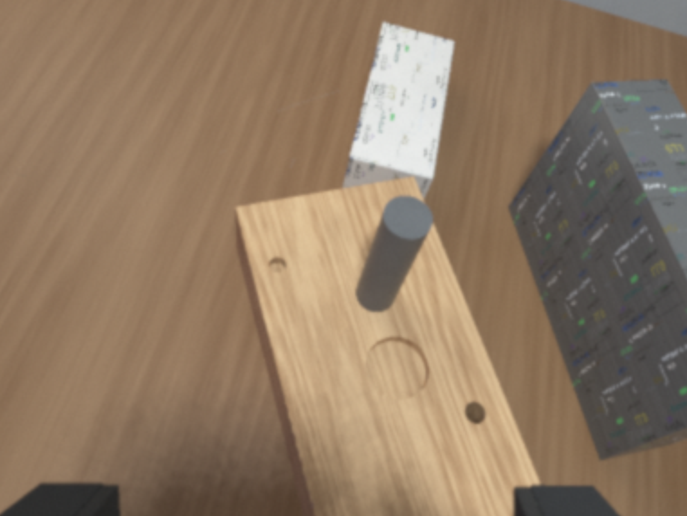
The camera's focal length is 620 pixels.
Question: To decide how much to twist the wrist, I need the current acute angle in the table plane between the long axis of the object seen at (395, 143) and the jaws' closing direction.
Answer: 81 deg

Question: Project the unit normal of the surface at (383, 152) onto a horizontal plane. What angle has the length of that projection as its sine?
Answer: 0 deg

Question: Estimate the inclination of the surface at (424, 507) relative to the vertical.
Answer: 90 deg

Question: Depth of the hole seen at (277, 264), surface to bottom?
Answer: 6 millimeters

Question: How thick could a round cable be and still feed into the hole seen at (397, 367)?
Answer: 29 millimeters

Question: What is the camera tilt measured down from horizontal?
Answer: 61 deg

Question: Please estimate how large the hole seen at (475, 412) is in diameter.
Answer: 10 millimeters

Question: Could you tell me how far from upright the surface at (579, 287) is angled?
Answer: 0 deg

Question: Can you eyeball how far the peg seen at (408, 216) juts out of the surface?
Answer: 69 millimeters

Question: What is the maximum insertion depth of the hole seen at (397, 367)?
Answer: 6 millimeters

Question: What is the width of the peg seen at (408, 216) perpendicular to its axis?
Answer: 19 millimeters

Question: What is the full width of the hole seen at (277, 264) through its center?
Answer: 8 millimeters

